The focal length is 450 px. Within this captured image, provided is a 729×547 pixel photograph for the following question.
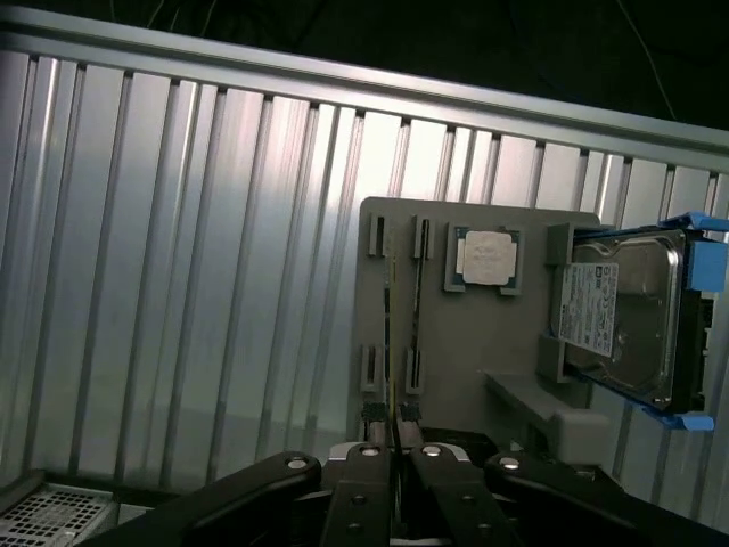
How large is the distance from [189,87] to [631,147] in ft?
1.27

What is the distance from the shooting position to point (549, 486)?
0.09 meters

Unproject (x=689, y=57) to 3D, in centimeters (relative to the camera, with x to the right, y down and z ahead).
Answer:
(91.3, -62.0, 124.1)

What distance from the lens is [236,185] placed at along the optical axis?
382mm

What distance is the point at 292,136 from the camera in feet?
1.26

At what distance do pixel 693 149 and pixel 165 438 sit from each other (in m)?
0.53

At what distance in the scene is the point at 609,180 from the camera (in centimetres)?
39.3

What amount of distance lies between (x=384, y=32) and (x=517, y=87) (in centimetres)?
38.6

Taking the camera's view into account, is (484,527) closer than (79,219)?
Yes

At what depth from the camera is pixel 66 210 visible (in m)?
0.38

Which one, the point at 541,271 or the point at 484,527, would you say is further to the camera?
the point at 541,271

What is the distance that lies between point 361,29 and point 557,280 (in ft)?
3.47

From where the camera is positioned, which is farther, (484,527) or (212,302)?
(212,302)

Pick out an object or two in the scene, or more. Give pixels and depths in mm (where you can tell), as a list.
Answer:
- tray (478, 376): 382 mm
- ram (393, 342)

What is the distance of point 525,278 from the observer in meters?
0.38

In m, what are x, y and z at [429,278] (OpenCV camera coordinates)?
(0.056, 0.000, 0.379)

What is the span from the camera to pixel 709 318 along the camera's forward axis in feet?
0.79

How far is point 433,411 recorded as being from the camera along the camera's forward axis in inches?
14.95
